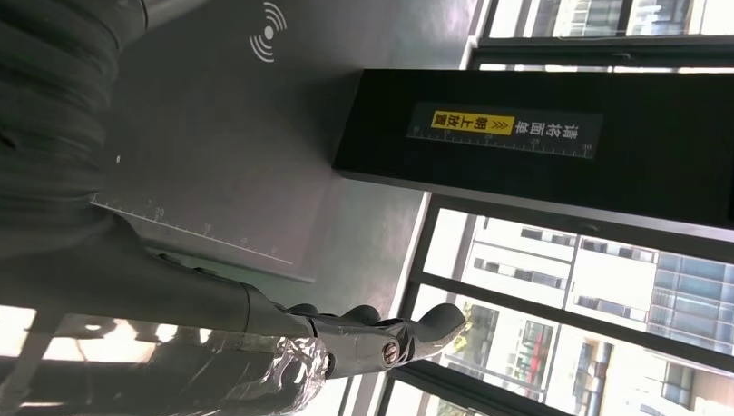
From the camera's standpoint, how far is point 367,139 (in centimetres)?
48.3

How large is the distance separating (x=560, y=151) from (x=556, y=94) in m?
0.064

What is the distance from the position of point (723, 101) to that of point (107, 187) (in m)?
0.496

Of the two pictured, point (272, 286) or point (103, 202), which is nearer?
point (103, 202)

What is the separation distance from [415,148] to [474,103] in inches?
3.18

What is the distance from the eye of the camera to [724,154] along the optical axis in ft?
1.065

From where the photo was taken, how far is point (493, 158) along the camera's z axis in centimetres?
40.9

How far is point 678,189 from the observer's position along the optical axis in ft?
1.088

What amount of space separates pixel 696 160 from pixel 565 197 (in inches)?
4.17

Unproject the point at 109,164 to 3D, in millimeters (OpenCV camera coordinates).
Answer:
(-173, -29, 261)

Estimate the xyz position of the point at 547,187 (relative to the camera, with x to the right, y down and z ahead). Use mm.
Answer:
(175, -20, 378)

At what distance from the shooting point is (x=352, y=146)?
489mm

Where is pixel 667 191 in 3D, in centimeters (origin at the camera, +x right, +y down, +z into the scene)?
(26.0, -1.4, 33.5)

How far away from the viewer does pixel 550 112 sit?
1.301 ft

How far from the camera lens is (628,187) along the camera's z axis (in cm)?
34.8

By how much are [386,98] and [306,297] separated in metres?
0.285

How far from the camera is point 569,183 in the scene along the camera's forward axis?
0.371 metres

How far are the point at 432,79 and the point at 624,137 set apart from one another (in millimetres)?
213

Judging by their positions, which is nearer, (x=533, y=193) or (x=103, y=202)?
(x=103, y=202)

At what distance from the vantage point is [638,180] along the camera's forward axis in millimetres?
347
